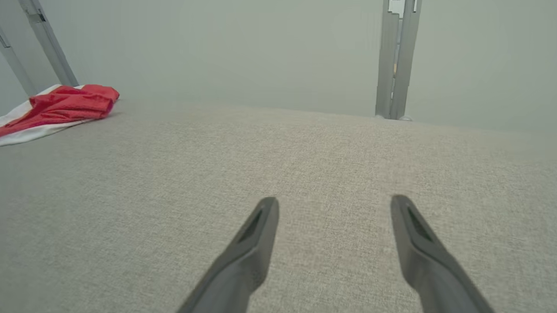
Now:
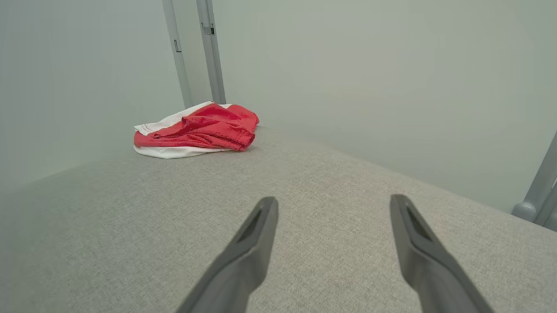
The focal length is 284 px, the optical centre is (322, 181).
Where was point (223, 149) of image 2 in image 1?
[84, 120]
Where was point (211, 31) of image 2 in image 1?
[40, 18]
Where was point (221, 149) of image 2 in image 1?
[82, 121]
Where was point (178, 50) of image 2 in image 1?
[8, 45]
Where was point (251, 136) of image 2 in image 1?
[108, 100]
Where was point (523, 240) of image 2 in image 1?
[347, 122]
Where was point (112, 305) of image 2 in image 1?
[6, 246]
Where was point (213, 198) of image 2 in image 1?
[83, 155]
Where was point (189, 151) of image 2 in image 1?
[47, 128]
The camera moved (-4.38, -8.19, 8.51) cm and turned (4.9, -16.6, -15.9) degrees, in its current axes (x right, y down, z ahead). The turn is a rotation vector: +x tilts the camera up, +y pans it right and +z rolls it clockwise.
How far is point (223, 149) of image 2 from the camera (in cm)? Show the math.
Same point in image 1: (84, 120)
Lens distortion: too large to triangulate
Estimated depth ≈ 42.8 cm
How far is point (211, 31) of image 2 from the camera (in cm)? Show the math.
Same point in image 1: (40, 18)
Lens distortion: too large to triangulate
Estimated depth ≈ 90.1 cm
